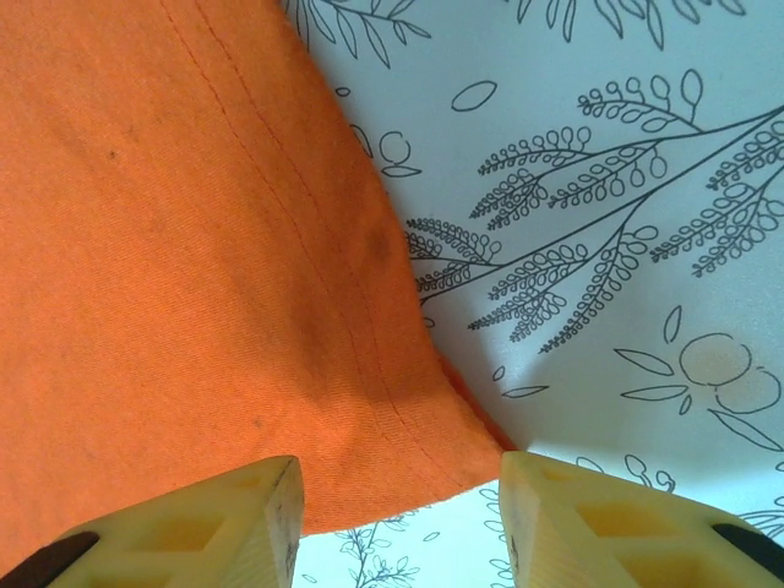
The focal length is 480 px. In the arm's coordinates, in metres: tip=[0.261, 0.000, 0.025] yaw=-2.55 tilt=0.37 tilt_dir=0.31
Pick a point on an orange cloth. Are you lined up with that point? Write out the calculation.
Orange cloth: pixel (211, 306)
Spot straight below the gripper: (420, 440)
Offset right in the picture: about -0.052 m
Offset up in the picture: about 0.025 m
Picture right, in the arm's axes = (cos(yaw), sin(yaw)) = (cos(-2.55), sin(-2.55)) = (-0.830, -0.558)
Picture up, in the arm's axes = (-sin(yaw), cos(yaw)) = (0.558, -0.830)
Move = offset right * picture right + offset up * picture up = -0.052 * (-0.830, -0.558) + 0.025 * (0.558, -0.830) = (0.057, 0.008) m
New position = tip + move = (0.261, 0.000) + (0.057, 0.008) = (0.318, 0.008) m
Distance to move = sqrt(0.057^2 + 0.008^2) = 0.058 m
Lined up (within 0.02 m)? 0.058 >= 0.02, so no
